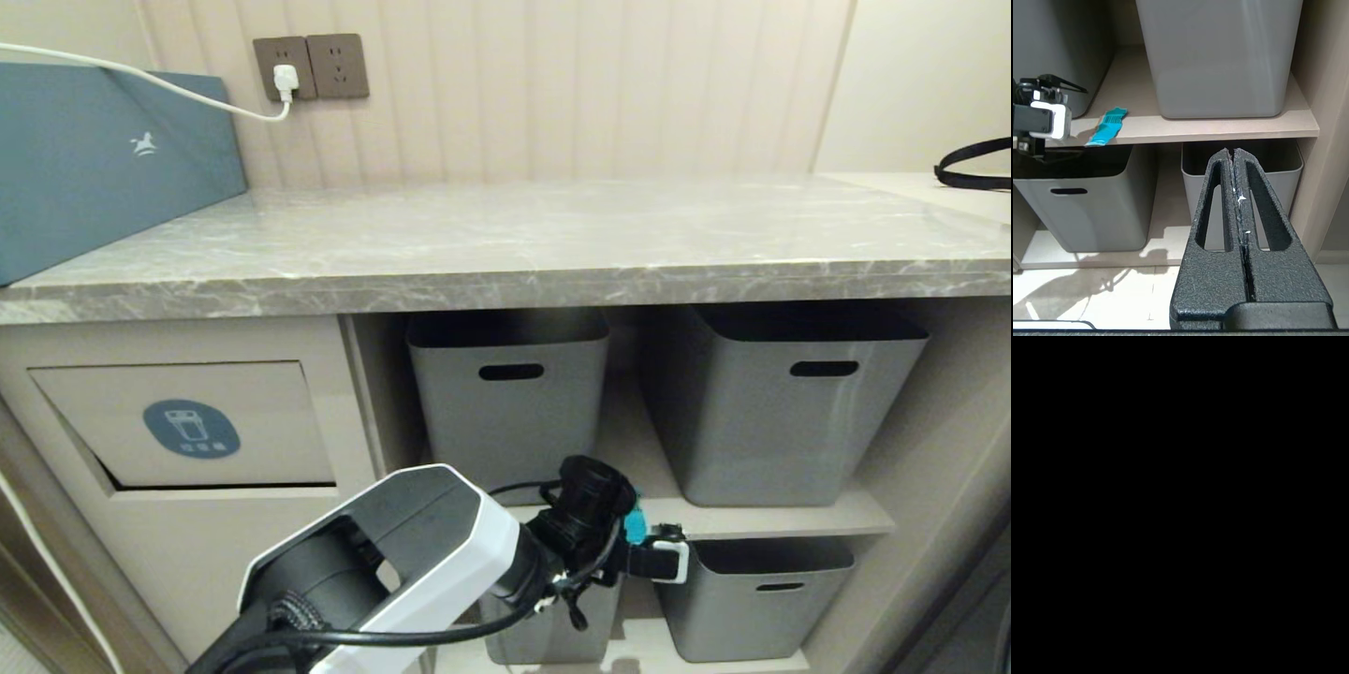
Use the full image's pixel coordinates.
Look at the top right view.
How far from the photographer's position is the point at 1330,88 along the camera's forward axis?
469 mm

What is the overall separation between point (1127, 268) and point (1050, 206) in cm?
28.3

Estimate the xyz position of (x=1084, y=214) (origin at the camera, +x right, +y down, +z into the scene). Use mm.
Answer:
(-231, 113, 750)

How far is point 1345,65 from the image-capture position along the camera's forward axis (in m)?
0.414

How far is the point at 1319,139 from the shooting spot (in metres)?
0.531

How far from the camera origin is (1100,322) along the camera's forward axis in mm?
777

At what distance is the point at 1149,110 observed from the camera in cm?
61.9

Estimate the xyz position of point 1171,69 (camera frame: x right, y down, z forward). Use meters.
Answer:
(-0.015, -0.164, 0.510)

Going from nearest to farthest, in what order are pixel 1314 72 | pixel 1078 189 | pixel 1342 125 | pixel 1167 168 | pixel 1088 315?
pixel 1342 125 → pixel 1314 72 → pixel 1078 189 → pixel 1088 315 → pixel 1167 168

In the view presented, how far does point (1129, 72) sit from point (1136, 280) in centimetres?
54.8

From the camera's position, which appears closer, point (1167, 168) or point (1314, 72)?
point (1314, 72)

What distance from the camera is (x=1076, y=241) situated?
841mm

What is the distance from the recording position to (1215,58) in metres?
0.487

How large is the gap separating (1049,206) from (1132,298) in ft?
1.056

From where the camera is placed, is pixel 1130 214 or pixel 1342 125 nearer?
pixel 1342 125

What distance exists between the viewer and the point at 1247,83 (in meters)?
0.511

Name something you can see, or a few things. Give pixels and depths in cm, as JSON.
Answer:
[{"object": "wrapper", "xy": [1107, 126], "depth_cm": 58.8}]

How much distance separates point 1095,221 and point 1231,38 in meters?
0.536
